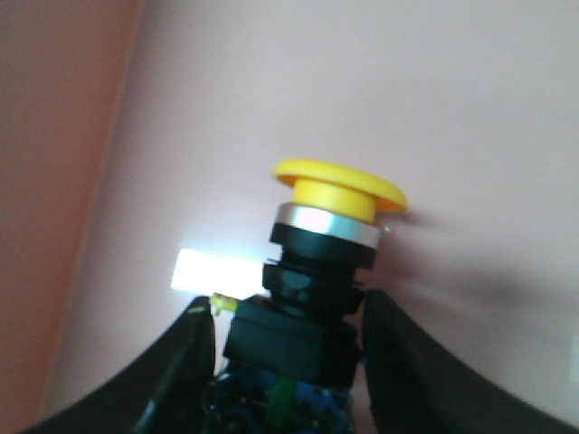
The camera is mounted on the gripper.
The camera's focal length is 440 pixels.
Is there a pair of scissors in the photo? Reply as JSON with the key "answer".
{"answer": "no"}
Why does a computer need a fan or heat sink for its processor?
It carries heat away so the processor doesn't overheat and slow down or shut off.
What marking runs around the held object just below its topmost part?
A shiny silver band runs around it.
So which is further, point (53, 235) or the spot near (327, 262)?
As for point (53, 235) and the spot near (327, 262), the farther away is point (53, 235).
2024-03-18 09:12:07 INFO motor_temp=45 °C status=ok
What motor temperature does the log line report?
45 °C
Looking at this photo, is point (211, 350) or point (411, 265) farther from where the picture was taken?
Between point (211, 350) and point (411, 265), the greater distance from the camera belongs to point (411, 265).
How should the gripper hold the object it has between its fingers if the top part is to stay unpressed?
Grip it gently by the sides and keep clear of the top so nothing pushes down on it.
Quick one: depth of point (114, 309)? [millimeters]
Point (114, 309) has a depth from the camera of 158 millimetres.
